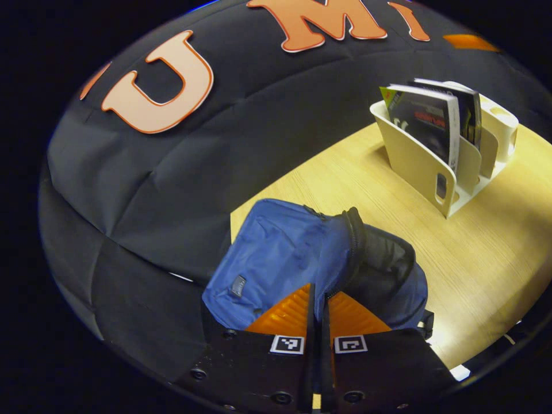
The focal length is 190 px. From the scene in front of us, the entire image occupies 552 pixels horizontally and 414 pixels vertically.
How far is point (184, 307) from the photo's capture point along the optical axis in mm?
483

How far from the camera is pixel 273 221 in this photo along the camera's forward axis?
1.280 ft

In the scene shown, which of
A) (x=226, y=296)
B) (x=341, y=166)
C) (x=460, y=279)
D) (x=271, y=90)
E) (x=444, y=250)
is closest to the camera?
(x=460, y=279)

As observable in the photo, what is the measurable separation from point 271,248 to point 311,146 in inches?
16.69

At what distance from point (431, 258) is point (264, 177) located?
572mm

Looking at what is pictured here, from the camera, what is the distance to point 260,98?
421 mm

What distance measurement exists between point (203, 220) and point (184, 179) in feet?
0.70

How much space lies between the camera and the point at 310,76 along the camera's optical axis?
38.3cm

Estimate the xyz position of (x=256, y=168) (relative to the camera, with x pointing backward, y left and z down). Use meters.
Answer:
(-0.609, 0.070, -0.147)

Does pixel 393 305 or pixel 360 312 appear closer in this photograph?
pixel 360 312

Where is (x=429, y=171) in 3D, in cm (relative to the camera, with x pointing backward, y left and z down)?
(-23.6, -26.6, -7.6)

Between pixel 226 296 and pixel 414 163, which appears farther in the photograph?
pixel 226 296

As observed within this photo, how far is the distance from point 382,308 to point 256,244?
0.28m

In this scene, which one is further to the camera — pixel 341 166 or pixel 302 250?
pixel 341 166

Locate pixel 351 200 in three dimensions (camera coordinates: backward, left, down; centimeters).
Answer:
(-43.5, -18.7, -1.8)

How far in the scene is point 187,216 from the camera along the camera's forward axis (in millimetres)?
652

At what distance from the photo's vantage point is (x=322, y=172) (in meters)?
0.56

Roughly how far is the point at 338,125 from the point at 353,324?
0.63 m

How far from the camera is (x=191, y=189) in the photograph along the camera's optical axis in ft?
1.95

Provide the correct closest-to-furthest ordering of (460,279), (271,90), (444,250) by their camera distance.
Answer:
(460,279) → (444,250) → (271,90)

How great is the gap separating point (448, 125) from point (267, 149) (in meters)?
0.50

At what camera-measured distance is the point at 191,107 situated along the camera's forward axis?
1.259 feet

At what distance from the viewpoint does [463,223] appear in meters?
0.23
